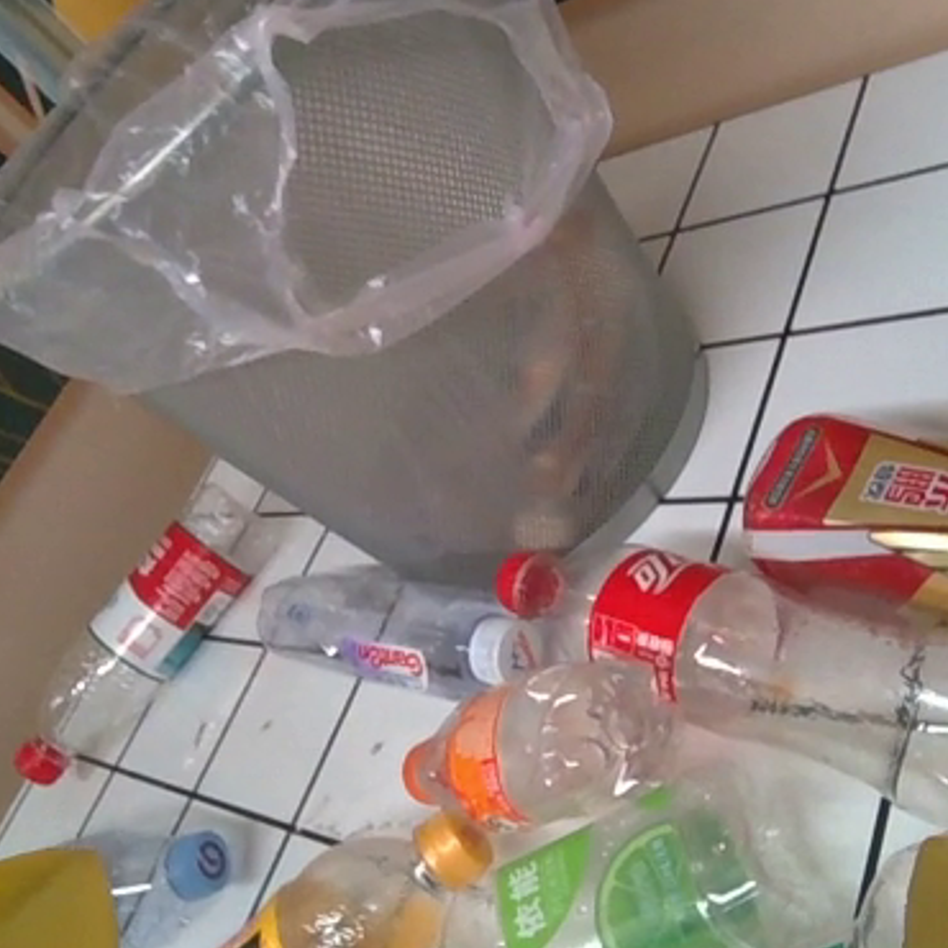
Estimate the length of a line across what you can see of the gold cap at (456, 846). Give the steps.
Physical size ≈ 2.6 cm
Edges: (426, 865), (483, 831)
Apparent size = √((483 - 426)² + (865 - 831)²) = 66 px
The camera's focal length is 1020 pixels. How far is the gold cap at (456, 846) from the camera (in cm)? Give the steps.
Depth = focal length × physical size / apparent size = 1020 × 2.6 / 66 = 40.2 cm
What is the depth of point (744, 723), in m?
0.370
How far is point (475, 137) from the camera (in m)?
0.363
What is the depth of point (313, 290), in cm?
34.1
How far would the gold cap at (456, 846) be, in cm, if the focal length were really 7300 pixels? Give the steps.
Depth = focal length × physical size / apparent size = 7300 × 2.6 / 66 = 287.6 cm
